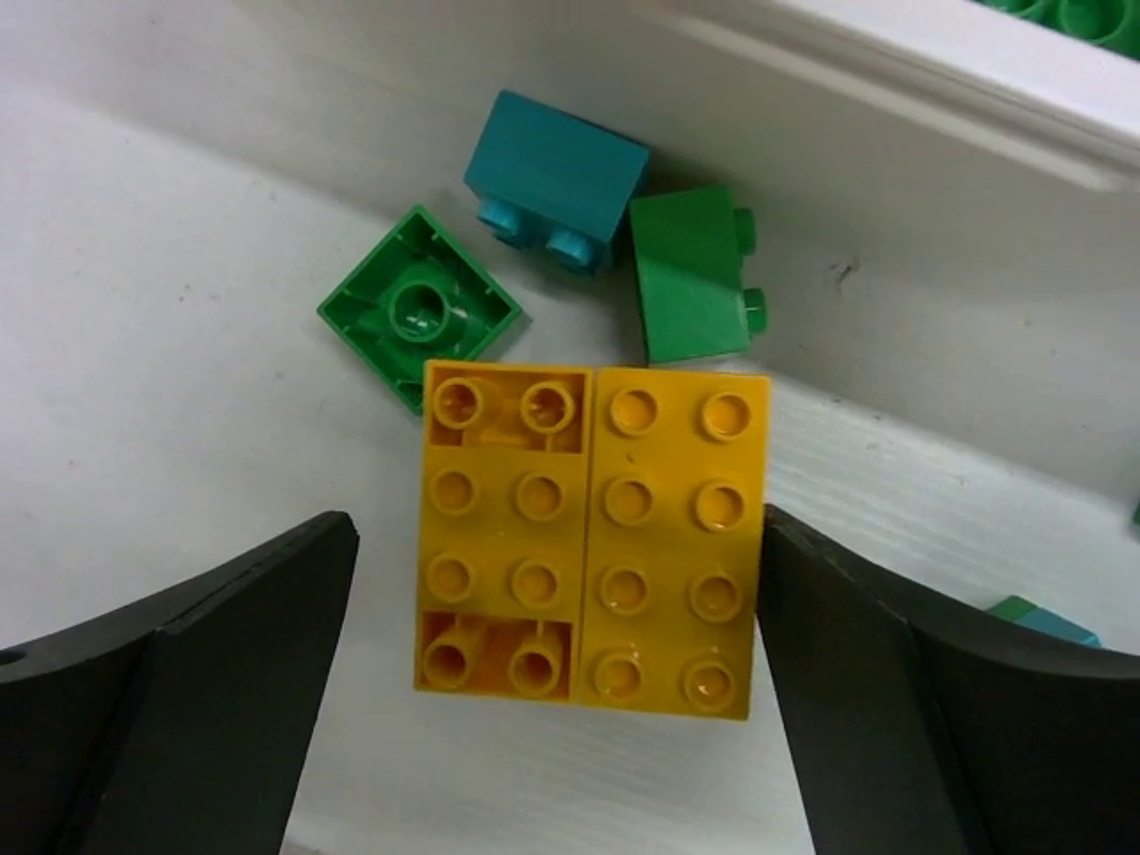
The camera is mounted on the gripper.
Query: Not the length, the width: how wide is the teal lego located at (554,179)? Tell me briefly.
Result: 0.032 metres wide.
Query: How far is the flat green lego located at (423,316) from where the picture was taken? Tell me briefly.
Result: 0.150 metres.
